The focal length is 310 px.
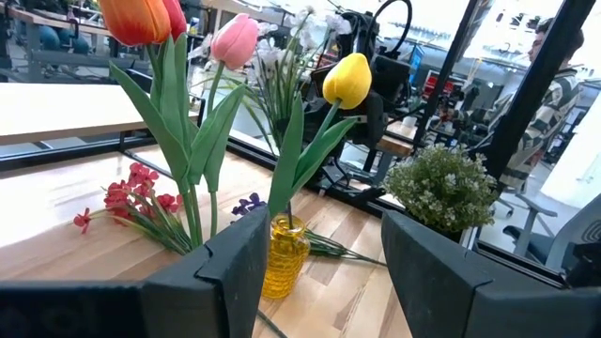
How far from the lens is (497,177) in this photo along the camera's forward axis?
582 mm

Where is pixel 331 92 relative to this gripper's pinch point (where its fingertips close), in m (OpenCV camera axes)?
(0.011, -0.076, 0.111)

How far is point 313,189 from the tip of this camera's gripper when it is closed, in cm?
65.7

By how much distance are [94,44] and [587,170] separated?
5952mm

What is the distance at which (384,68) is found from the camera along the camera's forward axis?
439 mm

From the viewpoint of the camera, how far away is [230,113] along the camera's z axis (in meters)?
0.253

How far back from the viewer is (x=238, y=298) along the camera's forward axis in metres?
0.075

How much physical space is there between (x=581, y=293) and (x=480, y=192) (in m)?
0.520

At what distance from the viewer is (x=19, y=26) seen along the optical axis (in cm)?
271.7

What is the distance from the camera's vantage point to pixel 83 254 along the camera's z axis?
384mm

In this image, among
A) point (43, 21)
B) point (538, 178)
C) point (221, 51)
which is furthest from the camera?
point (538, 178)

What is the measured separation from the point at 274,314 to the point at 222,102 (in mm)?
271

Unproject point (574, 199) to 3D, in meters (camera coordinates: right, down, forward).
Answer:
(3.422, 0.357, 3.784)

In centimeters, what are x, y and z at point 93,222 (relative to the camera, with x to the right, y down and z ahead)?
(-30.9, 7.5, 44.5)

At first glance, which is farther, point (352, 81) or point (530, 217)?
point (530, 217)

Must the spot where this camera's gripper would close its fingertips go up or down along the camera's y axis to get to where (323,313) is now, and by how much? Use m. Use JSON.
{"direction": "down", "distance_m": 0.170}

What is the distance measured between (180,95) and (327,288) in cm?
35.0

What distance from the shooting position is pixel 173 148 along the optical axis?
0.210 m

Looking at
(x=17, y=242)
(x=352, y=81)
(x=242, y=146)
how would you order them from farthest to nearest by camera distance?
(x=242, y=146) → (x=17, y=242) → (x=352, y=81)

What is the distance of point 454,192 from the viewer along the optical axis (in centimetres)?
50.0

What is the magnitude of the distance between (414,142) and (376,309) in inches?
56.55

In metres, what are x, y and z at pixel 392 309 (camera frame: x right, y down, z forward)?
(0.133, 0.203, 0.445)

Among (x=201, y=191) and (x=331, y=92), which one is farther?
(x=201, y=191)

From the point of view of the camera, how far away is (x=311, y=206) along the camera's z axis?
0.682 metres

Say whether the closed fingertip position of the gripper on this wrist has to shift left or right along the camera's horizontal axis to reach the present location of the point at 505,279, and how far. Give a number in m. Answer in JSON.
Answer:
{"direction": "right", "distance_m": 0.031}

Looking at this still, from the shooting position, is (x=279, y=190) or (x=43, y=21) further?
(x=43, y=21)

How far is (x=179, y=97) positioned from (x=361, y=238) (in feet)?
1.567
